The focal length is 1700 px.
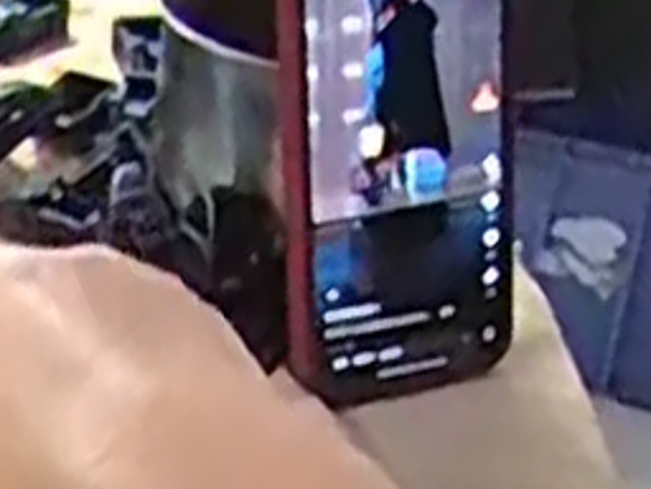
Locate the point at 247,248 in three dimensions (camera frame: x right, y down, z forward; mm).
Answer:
(-24, 1, 533)

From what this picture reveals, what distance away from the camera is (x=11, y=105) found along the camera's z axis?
1.969 feet

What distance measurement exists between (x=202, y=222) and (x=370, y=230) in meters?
0.051

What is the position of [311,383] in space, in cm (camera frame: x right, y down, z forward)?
(-0.4, 4.1, 50.4)

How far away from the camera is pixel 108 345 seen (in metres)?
0.343

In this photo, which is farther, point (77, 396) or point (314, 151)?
point (314, 151)

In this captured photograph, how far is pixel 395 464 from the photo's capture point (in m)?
0.499

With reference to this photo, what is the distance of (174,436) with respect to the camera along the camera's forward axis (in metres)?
0.333

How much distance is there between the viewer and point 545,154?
1.926 meters

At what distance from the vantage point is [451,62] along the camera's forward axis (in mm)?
515

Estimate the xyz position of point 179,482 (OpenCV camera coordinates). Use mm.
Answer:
(-28, 46, 326)

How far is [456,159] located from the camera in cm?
52.3

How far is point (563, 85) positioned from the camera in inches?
74.39

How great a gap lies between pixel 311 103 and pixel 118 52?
234 millimetres

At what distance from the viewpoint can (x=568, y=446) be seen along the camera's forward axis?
1.652 ft

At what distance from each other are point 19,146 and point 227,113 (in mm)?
123

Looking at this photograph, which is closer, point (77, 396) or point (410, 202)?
point (77, 396)

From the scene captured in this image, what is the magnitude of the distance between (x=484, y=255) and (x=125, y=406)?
219 mm

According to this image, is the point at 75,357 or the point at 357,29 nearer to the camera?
the point at 75,357

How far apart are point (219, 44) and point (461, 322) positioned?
0.114m

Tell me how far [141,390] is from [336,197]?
0.170 metres
